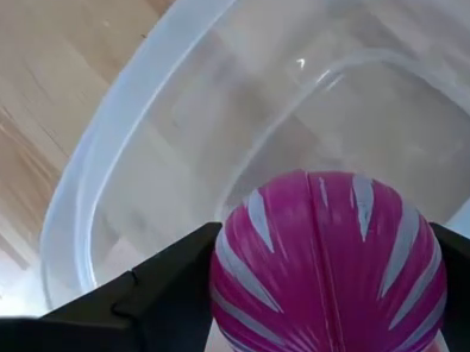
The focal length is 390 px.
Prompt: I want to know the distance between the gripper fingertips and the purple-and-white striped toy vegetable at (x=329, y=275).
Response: around 3.7cm

